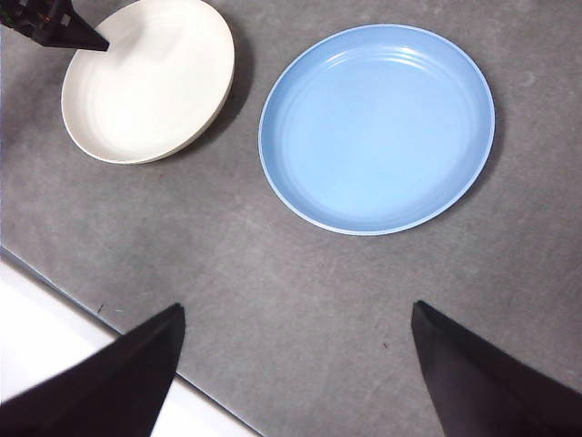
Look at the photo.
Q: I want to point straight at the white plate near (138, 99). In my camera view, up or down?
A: up
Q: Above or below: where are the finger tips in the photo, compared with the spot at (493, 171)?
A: below
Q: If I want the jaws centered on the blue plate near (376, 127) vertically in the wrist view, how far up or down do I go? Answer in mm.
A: 12 up
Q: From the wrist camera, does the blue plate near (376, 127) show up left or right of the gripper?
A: right
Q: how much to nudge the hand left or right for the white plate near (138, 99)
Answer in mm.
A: 174 left
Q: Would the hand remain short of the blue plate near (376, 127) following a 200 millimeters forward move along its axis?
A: yes
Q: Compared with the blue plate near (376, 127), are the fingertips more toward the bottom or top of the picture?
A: bottom
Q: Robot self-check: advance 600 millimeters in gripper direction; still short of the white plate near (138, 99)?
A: no
